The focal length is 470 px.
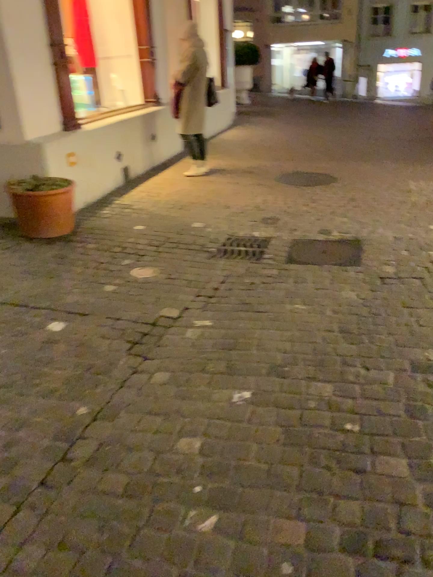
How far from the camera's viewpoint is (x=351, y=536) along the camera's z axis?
4.44 ft

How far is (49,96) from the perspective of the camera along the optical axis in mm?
4281

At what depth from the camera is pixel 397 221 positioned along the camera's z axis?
4.14m

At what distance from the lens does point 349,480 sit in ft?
5.06

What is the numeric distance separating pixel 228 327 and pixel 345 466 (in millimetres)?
1091

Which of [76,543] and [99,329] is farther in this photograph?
[99,329]

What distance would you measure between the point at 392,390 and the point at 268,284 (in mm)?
1195

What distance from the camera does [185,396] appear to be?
6.62 feet

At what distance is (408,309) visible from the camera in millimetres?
2643

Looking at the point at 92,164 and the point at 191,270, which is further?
the point at 92,164

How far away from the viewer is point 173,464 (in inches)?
65.6

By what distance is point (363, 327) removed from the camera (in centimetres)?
244

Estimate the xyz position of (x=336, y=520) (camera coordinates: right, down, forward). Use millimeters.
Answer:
(356, 705, 1402)

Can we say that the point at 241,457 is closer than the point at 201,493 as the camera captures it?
No

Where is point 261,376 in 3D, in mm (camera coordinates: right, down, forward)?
(205, 420, 2117)

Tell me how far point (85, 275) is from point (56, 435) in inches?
60.6

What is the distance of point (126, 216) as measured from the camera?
4.35 meters

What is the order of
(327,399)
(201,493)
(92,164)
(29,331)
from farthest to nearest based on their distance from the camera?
(92,164), (29,331), (327,399), (201,493)

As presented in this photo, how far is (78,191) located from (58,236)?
2.21ft

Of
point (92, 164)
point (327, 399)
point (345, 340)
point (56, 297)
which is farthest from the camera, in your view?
point (92, 164)

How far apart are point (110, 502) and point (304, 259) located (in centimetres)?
227

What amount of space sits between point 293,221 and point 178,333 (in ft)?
6.80

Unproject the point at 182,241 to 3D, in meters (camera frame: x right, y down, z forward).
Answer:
(-0.26, -0.33, 3.79)
